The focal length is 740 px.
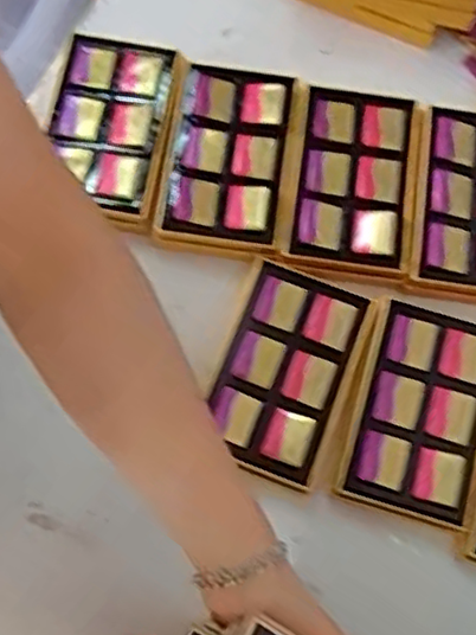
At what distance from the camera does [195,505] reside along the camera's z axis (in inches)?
15.73

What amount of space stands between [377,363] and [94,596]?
0.284 metres

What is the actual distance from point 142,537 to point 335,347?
0.213m

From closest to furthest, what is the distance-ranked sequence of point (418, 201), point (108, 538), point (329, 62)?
point (108, 538) → point (418, 201) → point (329, 62)

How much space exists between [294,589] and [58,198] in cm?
24.5

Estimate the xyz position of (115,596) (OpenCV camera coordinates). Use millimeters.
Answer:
(-93, 211, 550)

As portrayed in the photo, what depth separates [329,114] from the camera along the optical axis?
664 mm

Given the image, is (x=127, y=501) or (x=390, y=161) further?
(x=390, y=161)

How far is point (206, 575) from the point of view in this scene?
0.418 m

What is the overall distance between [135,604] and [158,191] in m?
0.331

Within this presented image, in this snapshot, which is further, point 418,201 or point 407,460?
point 418,201

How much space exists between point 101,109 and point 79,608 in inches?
16.35

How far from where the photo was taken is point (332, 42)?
71.8cm

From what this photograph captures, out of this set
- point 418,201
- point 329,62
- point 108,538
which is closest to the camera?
point 108,538

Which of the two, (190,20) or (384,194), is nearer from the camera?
(384,194)

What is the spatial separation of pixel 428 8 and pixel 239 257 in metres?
0.292

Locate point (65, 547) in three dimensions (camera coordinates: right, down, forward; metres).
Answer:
(-0.135, 0.180, 0.568)

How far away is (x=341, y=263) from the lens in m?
0.618

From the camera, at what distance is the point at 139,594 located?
0.550m

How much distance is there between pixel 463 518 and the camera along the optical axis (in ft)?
1.827

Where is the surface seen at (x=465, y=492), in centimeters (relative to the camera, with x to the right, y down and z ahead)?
(17.2, 13.4, 56.3)

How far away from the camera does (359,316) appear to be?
0.605m

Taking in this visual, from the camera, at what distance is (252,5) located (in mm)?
736
